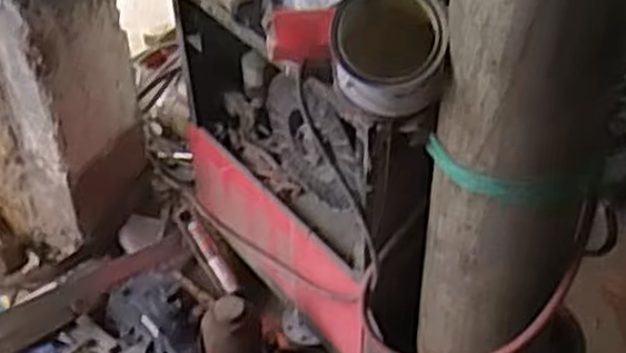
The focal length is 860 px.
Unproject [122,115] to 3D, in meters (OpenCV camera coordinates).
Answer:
(-0.417, -0.134, 1.882)

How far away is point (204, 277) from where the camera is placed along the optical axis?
1995 millimetres

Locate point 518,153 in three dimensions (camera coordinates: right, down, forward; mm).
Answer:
(260, -30, 1105)

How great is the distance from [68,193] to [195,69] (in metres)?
0.392

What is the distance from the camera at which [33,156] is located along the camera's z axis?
1778 millimetres

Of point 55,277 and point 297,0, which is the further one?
point 55,277

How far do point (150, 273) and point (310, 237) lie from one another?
50.6cm

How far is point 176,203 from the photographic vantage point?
6.751ft

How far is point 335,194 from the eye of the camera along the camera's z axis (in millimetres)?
1509

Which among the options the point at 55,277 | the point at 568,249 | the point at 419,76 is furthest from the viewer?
the point at 55,277

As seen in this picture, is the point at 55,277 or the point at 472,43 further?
the point at 55,277

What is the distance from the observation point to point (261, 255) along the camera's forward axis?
178.2 centimetres

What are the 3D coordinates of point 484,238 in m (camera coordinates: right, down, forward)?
(0.240, 0.087, 1.224)

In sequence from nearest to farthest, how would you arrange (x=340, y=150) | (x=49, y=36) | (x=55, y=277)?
(x=340, y=150), (x=49, y=36), (x=55, y=277)

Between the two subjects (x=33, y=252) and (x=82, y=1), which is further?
(x=33, y=252)

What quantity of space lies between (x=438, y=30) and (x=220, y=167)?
744 mm

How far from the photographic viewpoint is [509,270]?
1.263m

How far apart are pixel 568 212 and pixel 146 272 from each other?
1.026m

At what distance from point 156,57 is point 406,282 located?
4.363ft

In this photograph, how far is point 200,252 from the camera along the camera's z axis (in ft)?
6.380

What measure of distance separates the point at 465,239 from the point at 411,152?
15.1cm

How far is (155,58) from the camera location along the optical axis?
248.9 cm

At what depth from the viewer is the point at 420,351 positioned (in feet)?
4.797
